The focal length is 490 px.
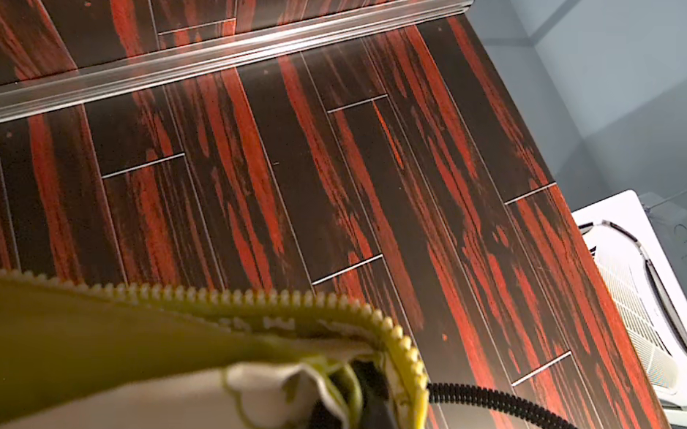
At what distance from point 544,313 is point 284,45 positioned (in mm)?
568

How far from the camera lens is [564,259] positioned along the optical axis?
81.3cm

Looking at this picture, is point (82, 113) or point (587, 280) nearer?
point (82, 113)

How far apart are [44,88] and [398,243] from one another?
53.8 cm

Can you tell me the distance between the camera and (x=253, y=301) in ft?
0.39

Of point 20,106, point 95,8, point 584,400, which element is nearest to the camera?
point 95,8

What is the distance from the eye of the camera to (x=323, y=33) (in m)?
0.79

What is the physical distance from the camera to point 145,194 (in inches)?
26.87

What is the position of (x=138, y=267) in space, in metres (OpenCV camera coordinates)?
(-0.268, 0.062, 0.660)

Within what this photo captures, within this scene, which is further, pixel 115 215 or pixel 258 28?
pixel 258 28

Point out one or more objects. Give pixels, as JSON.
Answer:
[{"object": "zipper teeth", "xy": [230, 296]}]

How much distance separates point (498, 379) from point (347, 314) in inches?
27.34

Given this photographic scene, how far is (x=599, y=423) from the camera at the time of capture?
0.77m

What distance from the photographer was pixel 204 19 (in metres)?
0.67

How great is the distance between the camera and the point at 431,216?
0.78 metres

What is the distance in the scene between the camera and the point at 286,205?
2.383 feet

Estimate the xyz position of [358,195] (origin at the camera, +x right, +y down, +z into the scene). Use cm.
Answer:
(2.4, -3.1, 75.6)

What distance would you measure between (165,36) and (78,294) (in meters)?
0.64
